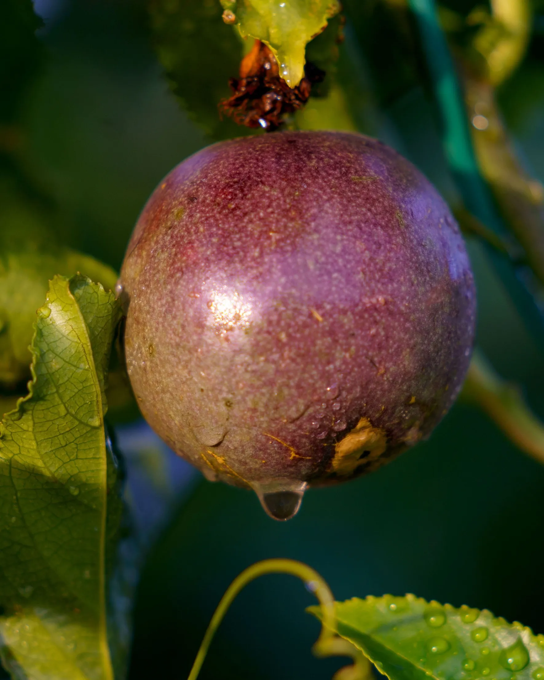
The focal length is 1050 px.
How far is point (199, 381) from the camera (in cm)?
14.1
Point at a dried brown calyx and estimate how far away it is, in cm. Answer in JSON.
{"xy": [266, 90], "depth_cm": 15.7}
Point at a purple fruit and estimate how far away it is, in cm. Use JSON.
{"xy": [295, 311], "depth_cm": 13.7}
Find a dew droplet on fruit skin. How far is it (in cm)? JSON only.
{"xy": [280, 497], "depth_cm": 15.0}
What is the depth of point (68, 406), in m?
0.149
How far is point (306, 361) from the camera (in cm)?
13.8
